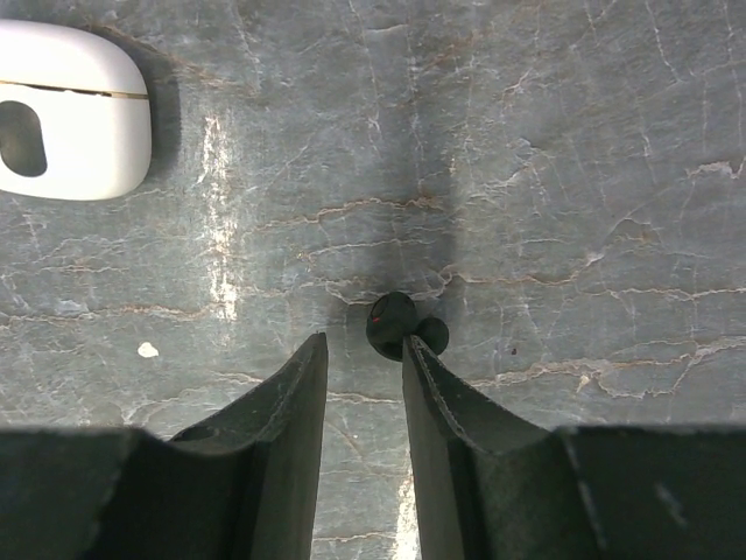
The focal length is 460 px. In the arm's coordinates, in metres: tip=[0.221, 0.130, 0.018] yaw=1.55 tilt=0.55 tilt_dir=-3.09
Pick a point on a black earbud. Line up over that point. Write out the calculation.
Black earbud: pixel (392, 317)
Spot straight below the gripper: (365, 338)
Offset right in the image ≈ 0.009 m
Offset up in the image ≈ 0.008 m
Image right, in the arm's axes = (cos(yaw), sin(yaw)) = (cos(1.55), sin(1.55)) = (0.021, 1.000)
Image up, in the arm's axes = (-sin(yaw), cos(yaw)) = (-1.000, 0.021)
Move = offset right × image right + offset up × image up = 0.009 × (0.021, 1.000) + 0.008 × (-1.000, 0.021) = (-0.008, 0.009) m
Goal = tip + move = (0.221, 0.130) + (-0.008, 0.009) = (0.213, 0.139) m
Distance to move = √((-0.008)² + 0.009²) = 0.012 m
Already lined up (within 0.02 m)? 0.012 < 0.02, so yes
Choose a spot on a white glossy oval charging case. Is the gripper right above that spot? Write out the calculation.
White glossy oval charging case: pixel (82, 84)
Spot straight below the gripper: (365, 338)
Offset right in the image ≈ -0.070 m
Offset up in the image ≈ 0.078 m
Image right, in the arm's axes = (cos(yaw), sin(yaw)) = (cos(1.55), sin(1.55)) = (0.021, 1.000)
Image up, in the arm's axes = (-sin(yaw), cos(yaw)) = (-1.000, 0.021)
Move = offset right × image right + offset up × image up = -0.070 × (0.021, 1.000) + 0.078 × (-1.000, 0.021) = (-0.079, -0.068) m
Goal = tip + move = (0.221, 0.130) + (-0.079, -0.068) = (0.142, 0.062) m
Distance to move = √((-0.079)² + (-0.068)²) = 0.104 m
Lined up (within 0.02 m)? 0.104 ≥ 0.02, so no
